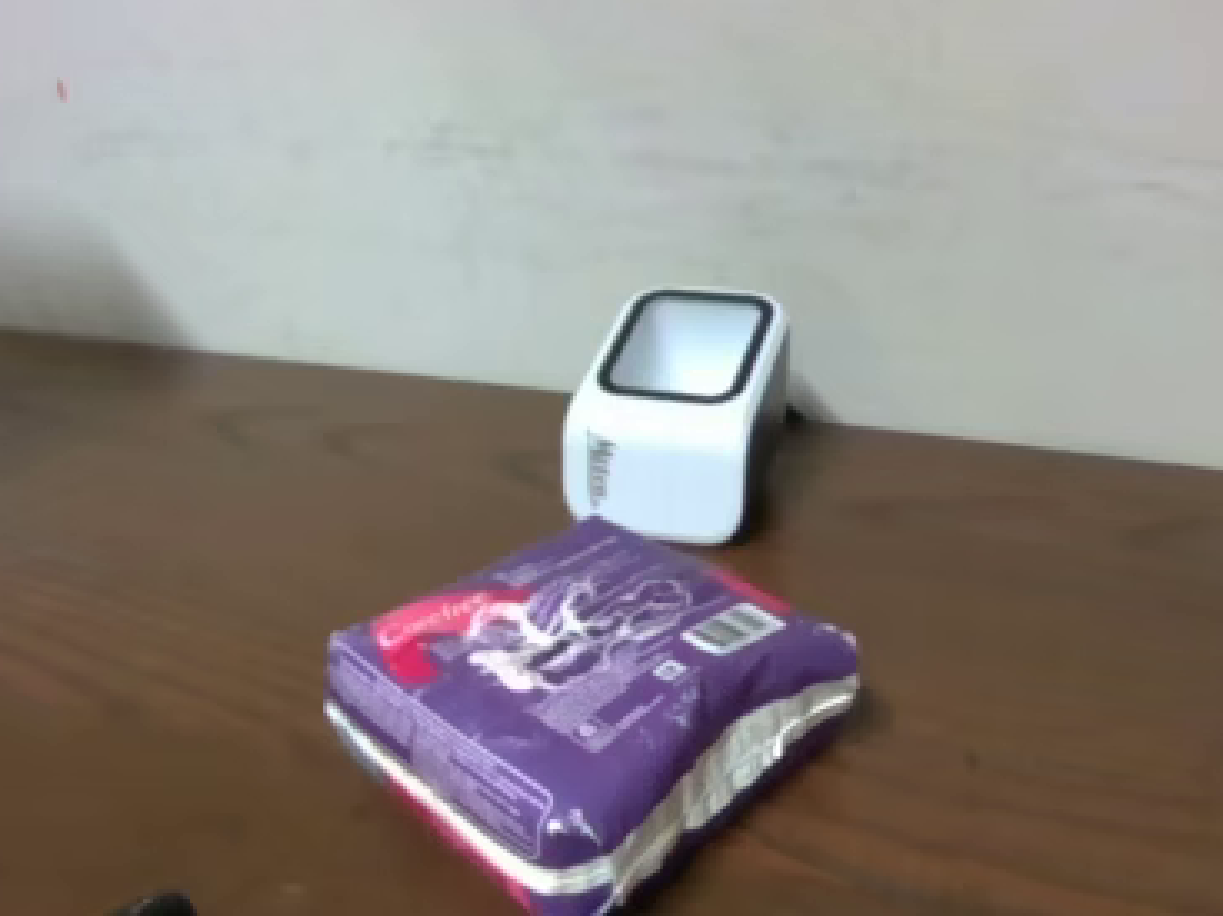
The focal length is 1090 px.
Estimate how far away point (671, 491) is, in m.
0.488
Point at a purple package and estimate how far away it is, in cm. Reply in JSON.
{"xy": [584, 697], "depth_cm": 30.7}
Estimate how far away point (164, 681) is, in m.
0.413
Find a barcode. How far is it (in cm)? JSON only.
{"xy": [738, 624], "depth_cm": 33.9}
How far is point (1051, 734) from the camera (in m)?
0.385
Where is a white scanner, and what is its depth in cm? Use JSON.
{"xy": [678, 401], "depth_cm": 48.4}
